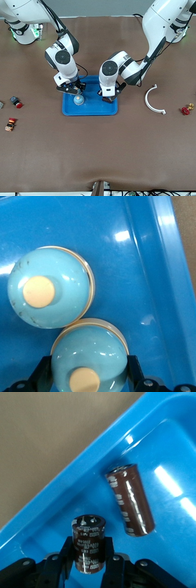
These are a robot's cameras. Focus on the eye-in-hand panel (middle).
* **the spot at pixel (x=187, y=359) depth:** 134 mm
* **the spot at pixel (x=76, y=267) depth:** 126 mm
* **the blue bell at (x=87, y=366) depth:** 125 mm
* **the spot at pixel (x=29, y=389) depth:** 111 mm
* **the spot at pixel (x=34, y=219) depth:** 159 mm
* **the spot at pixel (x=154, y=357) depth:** 165 mm
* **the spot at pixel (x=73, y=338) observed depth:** 135 mm
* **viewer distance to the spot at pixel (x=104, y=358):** 128 mm
